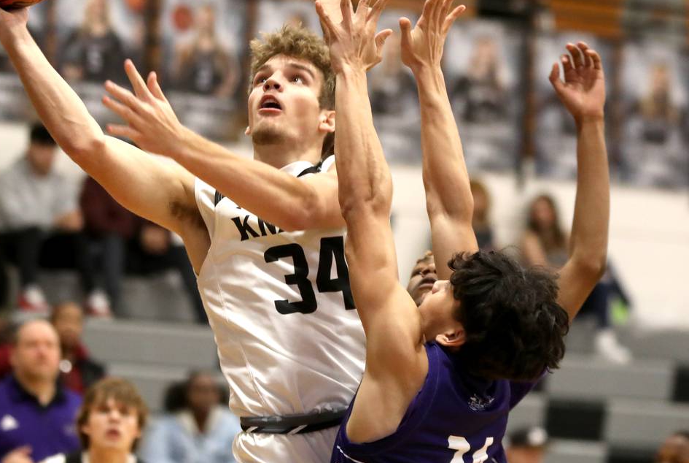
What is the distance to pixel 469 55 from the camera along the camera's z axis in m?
19.5

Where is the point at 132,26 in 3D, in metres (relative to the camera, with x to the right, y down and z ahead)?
(-1.54, -1.49, 18.30)

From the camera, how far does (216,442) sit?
14110 mm

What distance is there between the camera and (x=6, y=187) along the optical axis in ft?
55.1

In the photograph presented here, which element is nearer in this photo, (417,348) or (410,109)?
(417,348)

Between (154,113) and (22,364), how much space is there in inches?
271

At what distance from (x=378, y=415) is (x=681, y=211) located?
14.9 m

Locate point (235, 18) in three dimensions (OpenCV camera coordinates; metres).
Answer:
(-0.80, -1.57, 18.63)

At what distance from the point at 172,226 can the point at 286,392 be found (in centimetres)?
71

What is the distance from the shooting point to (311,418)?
6.66 m

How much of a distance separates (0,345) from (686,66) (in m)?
7.70

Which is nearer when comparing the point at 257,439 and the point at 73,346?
the point at 257,439

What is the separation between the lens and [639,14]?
69.0 feet

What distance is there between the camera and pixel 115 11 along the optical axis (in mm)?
18202

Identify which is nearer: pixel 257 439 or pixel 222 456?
pixel 257 439

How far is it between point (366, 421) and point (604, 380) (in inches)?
486

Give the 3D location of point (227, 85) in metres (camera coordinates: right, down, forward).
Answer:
(-0.86, -1.07, 18.49)

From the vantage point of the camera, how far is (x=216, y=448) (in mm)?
14084

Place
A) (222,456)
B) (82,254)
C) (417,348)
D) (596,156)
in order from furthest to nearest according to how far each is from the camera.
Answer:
(82,254) > (222,456) > (596,156) > (417,348)

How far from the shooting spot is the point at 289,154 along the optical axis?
279 inches

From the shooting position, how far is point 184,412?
14213 millimetres

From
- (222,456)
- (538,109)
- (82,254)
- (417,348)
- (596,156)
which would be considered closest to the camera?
(417,348)

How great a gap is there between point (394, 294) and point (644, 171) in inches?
573
